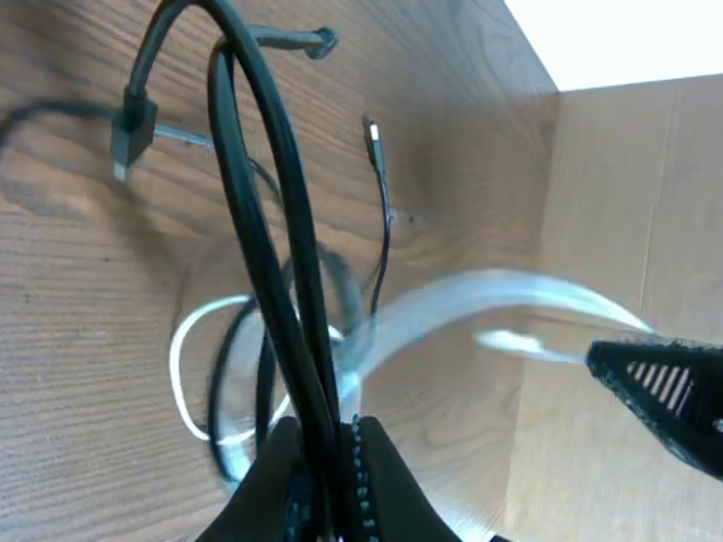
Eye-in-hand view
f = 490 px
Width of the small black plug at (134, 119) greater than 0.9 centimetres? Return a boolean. true
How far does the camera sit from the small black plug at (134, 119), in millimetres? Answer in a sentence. The camera is separated from the small black plug at (134, 119) by 240 millimetres.
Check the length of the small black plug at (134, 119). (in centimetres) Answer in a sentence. Physically, the small black plug at (134, 119) is about 4.1 centimetres in length.
